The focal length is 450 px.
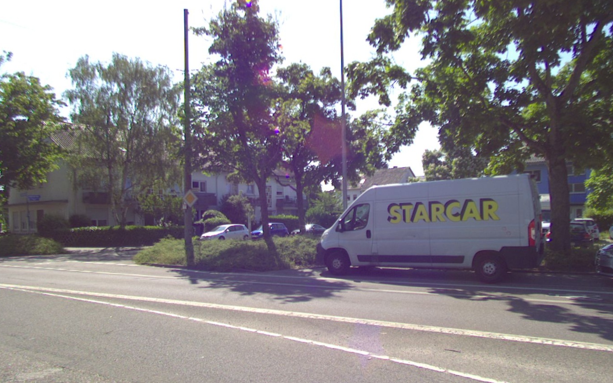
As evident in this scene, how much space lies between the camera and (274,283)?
456 inches

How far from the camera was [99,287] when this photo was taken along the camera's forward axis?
428 inches

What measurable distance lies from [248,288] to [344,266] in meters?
3.25

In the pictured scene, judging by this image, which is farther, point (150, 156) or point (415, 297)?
point (150, 156)

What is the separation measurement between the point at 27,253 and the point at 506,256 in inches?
973

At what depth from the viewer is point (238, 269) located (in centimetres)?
1445

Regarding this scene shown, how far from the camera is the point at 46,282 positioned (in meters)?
12.0

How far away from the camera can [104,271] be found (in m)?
15.4

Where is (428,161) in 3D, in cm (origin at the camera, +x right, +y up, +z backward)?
(967, 233, -3644)

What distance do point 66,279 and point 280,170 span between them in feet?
55.2

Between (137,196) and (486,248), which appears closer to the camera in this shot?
(486,248)

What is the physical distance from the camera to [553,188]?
12867 millimetres

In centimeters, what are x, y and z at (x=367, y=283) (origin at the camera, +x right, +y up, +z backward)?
(157, -228, -1154)

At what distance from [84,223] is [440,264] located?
29.4 meters

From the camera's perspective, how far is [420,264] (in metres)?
11.4

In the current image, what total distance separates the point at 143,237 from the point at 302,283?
23124mm

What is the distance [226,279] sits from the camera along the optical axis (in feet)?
41.7

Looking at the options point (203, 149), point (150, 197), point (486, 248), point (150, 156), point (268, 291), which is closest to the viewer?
point (268, 291)

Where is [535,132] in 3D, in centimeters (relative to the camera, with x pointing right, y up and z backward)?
(706, 176, -1430)

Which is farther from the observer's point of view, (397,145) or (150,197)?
(150,197)

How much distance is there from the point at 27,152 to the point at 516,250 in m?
26.8

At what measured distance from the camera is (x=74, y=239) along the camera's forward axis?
29.5m

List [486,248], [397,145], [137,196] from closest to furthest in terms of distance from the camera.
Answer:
[486,248] < [397,145] < [137,196]
